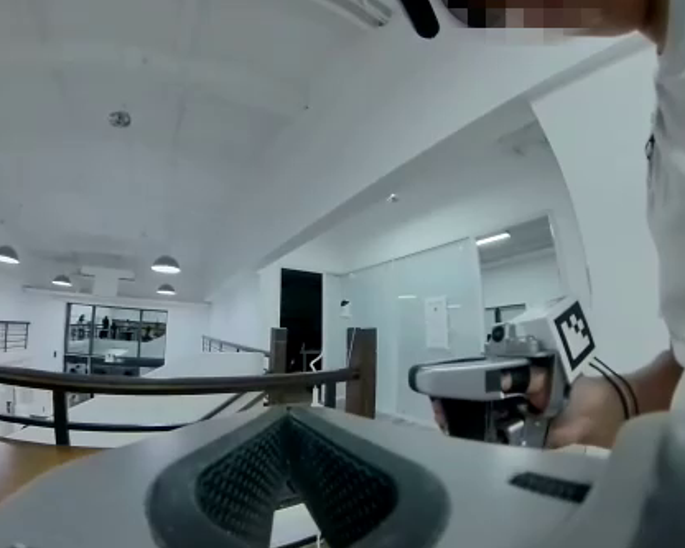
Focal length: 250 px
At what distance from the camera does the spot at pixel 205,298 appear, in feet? 21.9 ft
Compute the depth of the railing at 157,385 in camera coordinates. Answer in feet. 2.7 ft
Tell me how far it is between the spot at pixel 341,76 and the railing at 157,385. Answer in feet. 8.8 ft
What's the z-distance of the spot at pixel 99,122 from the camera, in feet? 5.9 ft
